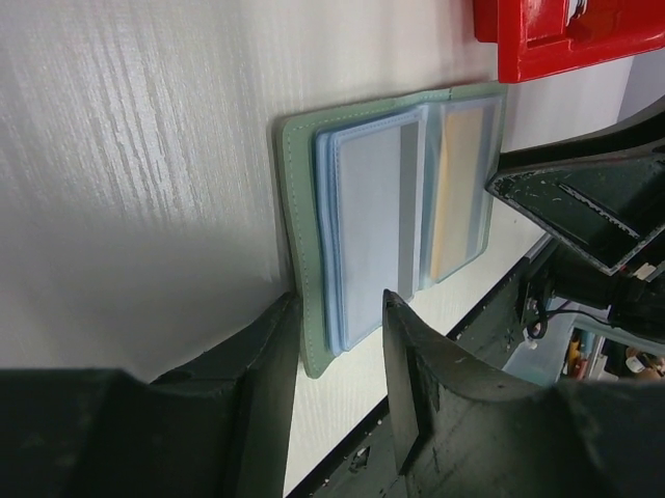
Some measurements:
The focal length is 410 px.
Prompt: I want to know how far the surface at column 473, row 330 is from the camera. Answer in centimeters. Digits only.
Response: 32.8

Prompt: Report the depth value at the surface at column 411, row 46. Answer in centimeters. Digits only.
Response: 16.5

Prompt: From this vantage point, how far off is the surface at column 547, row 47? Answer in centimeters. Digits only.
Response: 17.0

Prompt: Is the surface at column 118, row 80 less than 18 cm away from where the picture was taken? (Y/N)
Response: Y.

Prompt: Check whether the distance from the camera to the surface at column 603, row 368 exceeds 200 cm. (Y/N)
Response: N.

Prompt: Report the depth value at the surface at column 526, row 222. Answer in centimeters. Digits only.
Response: 37.0

